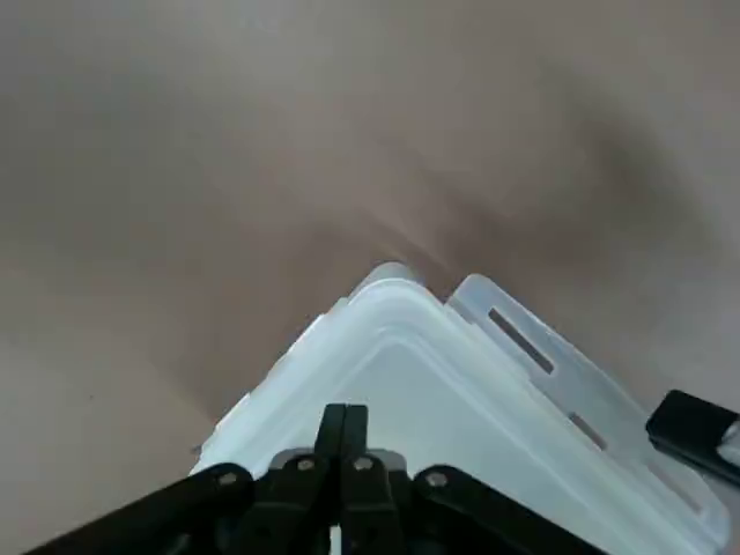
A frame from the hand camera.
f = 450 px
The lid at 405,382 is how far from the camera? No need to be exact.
6 in.
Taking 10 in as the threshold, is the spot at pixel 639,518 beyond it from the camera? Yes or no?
No
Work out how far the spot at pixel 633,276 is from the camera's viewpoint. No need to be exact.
I'd say 11 in.
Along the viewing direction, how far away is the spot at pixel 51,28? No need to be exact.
Depth: 11 in.
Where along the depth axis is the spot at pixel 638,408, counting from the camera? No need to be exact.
7 in.
